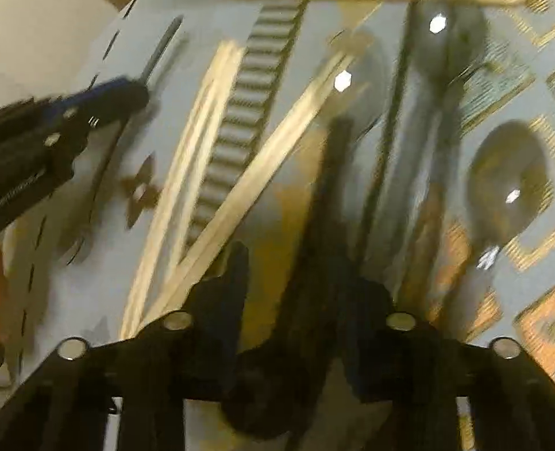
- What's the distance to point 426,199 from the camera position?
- 14.6 centimeters, roughly.
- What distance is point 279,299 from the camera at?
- About 16.7 centimeters from the camera.
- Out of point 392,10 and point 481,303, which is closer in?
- Going with point 481,303.
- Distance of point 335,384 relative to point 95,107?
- They're about 19.7 centimeters apart.
